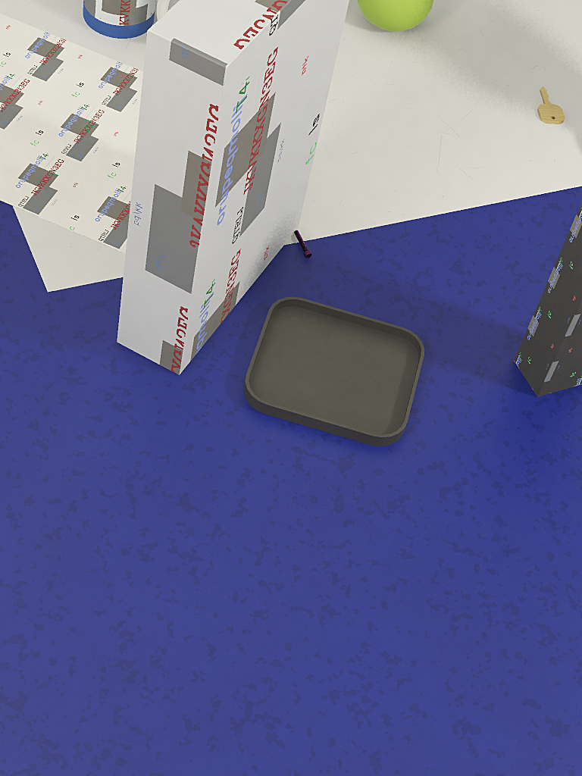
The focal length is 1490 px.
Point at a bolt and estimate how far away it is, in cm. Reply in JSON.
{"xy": [302, 244], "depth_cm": 124.2}
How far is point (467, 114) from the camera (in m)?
1.386
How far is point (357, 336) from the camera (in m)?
1.190
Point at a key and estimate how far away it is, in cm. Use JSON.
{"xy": [549, 111], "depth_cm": 140.2}
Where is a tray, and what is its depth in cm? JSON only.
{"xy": [335, 371], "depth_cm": 116.4}
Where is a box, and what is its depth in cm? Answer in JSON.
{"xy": [220, 161], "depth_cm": 98.2}
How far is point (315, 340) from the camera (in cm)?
118.1
